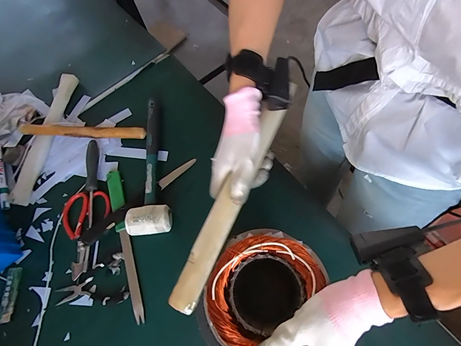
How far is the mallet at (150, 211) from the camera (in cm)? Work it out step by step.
Opposite edges: (150, 98), (149, 234)
True span parallel to the image plane ≈ 25.7 cm
Span in the image = √((150 - 149)² + (234 - 98)²) = 136 px
Focal length ≈ 270 px
Depth = focal length × true span / span in the image = 270 × 25.7 / 136 = 51.0 cm
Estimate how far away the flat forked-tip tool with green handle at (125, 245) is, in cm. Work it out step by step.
Opposite edges: (112, 169), (140, 324)
True span parallel to the image plane ≈ 27.7 cm
Span in the image = √((140 - 112)² + (324 - 169)²) = 158 px
Depth = focal length × true span / span in the image = 270 × 27.7 / 158 = 47.3 cm
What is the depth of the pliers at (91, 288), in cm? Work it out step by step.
Opposite edges: (55, 291), (129, 291)
True span parallel to the image plane ≈ 12.3 cm
Span in the image = 129 - 55 = 74 px
Depth = focal length × true span / span in the image = 270 × 12.3 / 74 = 44.9 cm
